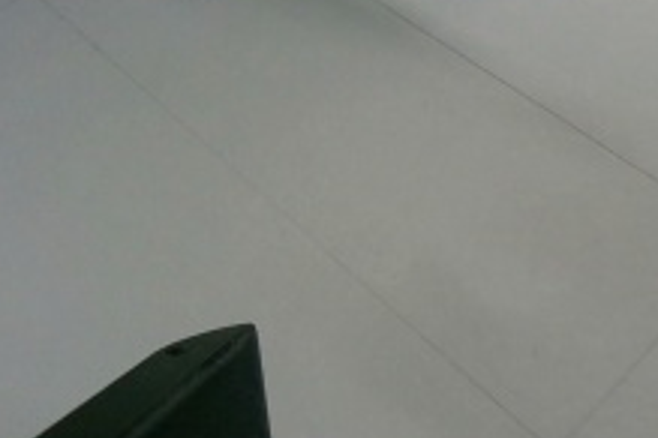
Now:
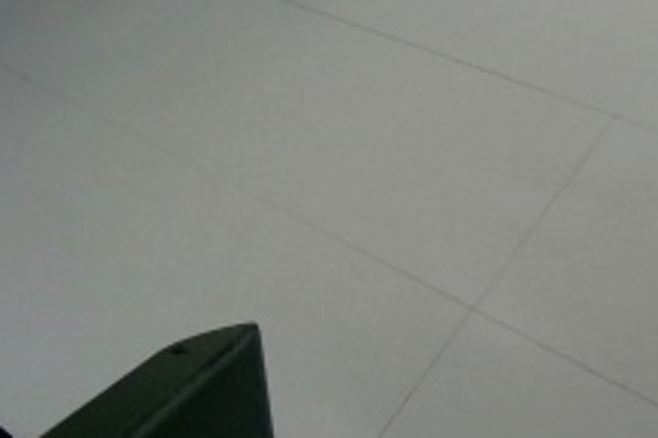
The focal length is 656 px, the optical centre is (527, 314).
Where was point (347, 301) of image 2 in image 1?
[410, 406]
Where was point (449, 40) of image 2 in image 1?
[569, 100]
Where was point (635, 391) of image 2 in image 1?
out of view
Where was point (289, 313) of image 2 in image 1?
[344, 406]
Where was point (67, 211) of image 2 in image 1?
[117, 220]
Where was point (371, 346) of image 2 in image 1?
out of view
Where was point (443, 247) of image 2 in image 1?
[528, 362]
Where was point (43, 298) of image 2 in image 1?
[76, 323]
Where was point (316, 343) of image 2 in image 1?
out of view
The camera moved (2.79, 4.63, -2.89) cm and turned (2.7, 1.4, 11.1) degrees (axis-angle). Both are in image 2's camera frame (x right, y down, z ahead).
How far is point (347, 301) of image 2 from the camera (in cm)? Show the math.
Match in image 1: (410, 406)
Lens distortion: small
Without the rotation = (410, 406) rotated by (-2.7, -1.4, -11.1) degrees = (416, 461)
Parallax in y = 461 - 301 = 160 px
Pixels from centre = 461 - 314 = 147 px
Depth = (focal length * move down - pixels from centre * move ahead) / parallax = (656 * 4.63 - 147 * (-2.89)) / 160 = (3037.28 - (-424.83)) / 160 = 3462.11 / 160 = 21.6 cm
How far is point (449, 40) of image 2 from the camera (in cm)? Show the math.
Match in image 1: (569, 100)
Lens distortion: small
Without the rotation = (569, 100) rotated by (-2.7, -1.4, -11.1) degrees = (514, 131)
Parallax in y = 131 - 40 = 91 px
Pixels from centre = 131 - 314 = -183 px
Depth = (focal length * move down - pixels from centre * move ahead) / parallax = (656 * 4.63 - (-183) * (-2.89)) / 91 = (3037.28 - 528.87) / 91 = 2508.41 / 91 = 27.6 cm
